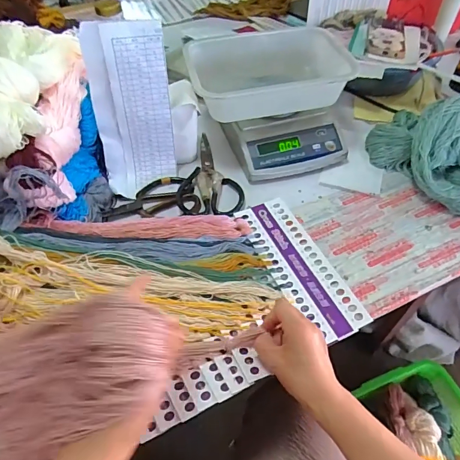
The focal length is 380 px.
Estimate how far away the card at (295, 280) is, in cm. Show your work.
Endpoints: (251, 207), (350, 334)
Actual size ~ 23.3 cm
Size in the image = sqrt((350 - 251)**2 + (334 - 207)**2) = 161 px
Depth = focal length * actual size / size in the image = 380 * 23.3 / 161 = 55.0 cm
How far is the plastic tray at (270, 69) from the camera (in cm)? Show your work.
Endpoints: (191, 84), (355, 60)
Actual size ~ 30.6 cm
Size in the image = sqrt((355 - 191)**2 + (84 - 60)**2) = 166 px
Depth = focal length * actual size / size in the image = 380 * 30.6 / 166 = 70.0 cm
